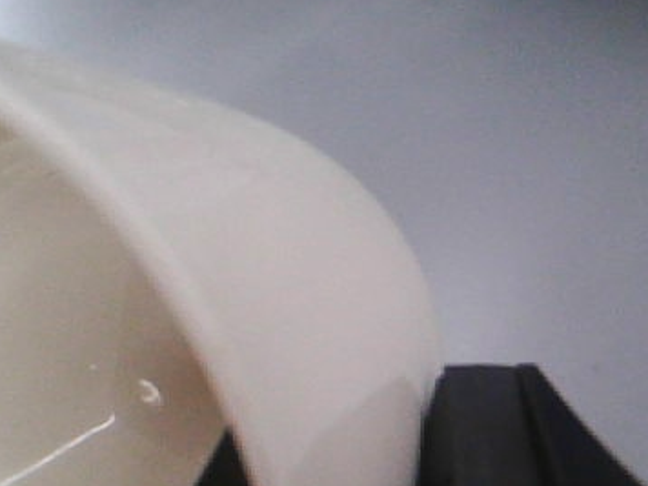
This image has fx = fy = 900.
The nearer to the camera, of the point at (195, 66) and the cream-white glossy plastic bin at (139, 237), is the cream-white glossy plastic bin at (139, 237).
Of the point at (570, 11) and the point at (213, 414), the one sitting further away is the point at (570, 11).
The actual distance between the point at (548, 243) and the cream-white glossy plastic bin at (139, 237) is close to 1.40 m.
